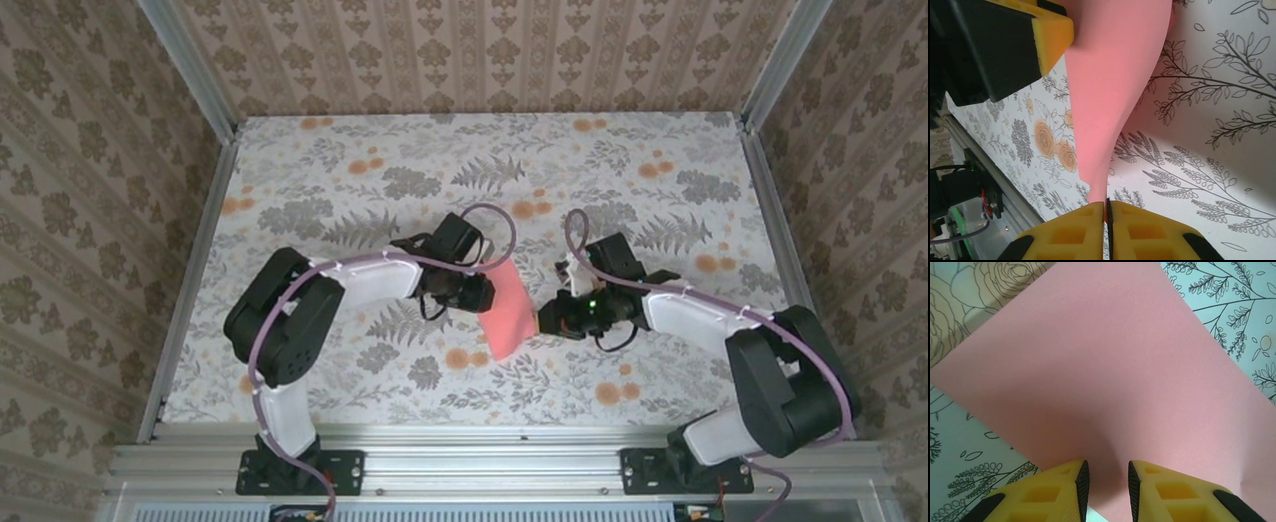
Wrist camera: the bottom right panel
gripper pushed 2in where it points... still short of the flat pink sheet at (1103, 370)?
no

